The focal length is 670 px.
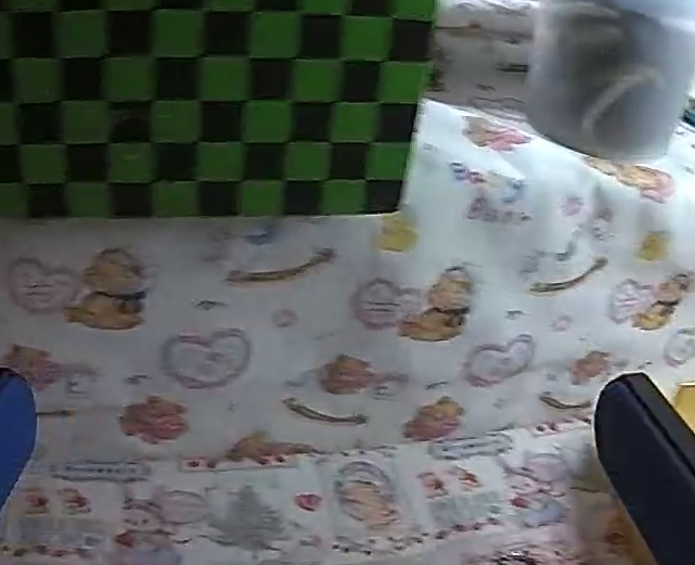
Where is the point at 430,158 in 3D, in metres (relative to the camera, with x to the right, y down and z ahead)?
(0.032, -0.047, 0.253)

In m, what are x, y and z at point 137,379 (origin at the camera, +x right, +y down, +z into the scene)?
(-0.084, 0.041, 0.260)

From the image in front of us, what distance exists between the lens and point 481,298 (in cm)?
27.9

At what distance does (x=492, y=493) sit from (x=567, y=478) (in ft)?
0.141

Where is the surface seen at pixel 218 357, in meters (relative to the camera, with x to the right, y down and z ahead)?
(-0.051, 0.031, 0.263)

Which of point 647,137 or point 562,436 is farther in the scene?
point 562,436

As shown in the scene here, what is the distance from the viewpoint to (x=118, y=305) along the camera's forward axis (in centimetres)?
23.7

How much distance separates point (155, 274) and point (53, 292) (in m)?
0.039

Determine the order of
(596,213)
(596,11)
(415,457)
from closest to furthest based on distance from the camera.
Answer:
(596,11) → (596,213) → (415,457)

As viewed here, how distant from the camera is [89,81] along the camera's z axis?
0.165 meters

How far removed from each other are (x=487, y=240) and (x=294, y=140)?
104 mm

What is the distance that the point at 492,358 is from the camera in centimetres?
30.1

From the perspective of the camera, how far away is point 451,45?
1.068ft

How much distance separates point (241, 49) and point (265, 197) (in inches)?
1.92

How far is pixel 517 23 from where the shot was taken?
1.088 ft

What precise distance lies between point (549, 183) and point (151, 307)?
162 mm

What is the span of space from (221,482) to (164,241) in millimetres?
119

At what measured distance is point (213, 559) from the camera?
0.252m

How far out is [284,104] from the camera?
7.26 inches

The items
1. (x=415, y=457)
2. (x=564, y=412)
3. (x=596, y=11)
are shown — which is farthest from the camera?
(x=564, y=412)

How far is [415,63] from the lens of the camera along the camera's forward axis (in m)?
0.187

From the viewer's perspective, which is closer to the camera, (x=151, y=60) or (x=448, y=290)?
(x=151, y=60)

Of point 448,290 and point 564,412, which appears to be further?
point 564,412
